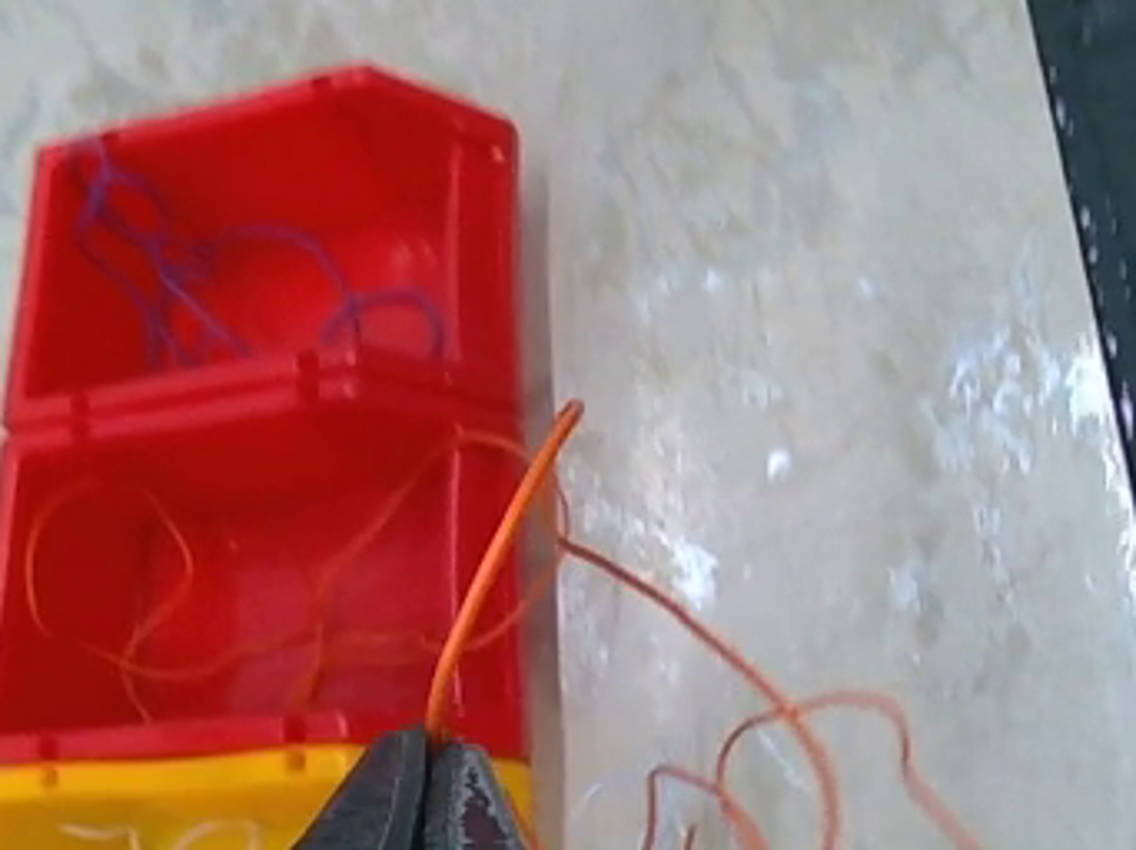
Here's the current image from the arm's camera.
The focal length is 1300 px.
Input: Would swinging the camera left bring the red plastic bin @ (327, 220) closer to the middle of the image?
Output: yes
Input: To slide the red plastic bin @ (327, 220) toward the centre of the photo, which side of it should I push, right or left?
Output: left
